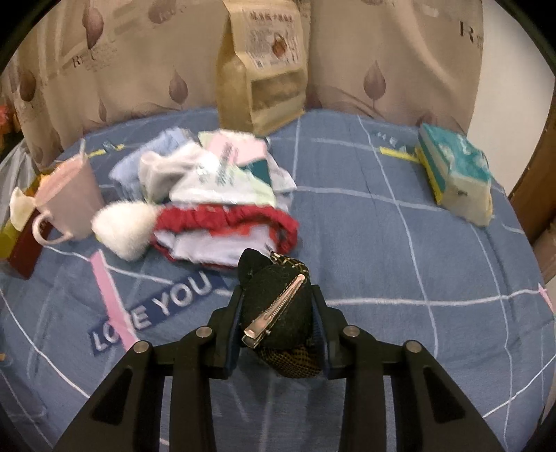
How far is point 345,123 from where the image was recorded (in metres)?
0.35

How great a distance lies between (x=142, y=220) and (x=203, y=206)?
5.3 cm

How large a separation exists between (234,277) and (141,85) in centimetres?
56.9

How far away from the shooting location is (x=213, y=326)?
8.2 cm

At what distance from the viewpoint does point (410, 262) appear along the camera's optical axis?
17.6 cm

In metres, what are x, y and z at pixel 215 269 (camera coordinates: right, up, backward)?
(-0.048, -0.026, -0.161)

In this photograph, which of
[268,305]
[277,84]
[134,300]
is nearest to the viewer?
[268,305]

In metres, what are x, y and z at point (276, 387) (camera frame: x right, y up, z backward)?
(-0.001, -0.095, -0.111)

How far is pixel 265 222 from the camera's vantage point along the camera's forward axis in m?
0.16

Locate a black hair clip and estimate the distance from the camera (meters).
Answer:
(278, 309), 0.093 meters

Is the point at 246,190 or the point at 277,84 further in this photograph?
the point at 277,84

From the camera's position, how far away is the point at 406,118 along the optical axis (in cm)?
37.4

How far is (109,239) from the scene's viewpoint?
138mm

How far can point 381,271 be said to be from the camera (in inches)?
6.68

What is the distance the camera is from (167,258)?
6.52 inches

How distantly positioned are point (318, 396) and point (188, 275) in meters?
0.13

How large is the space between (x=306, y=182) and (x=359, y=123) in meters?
0.24

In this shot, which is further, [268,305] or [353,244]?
[353,244]
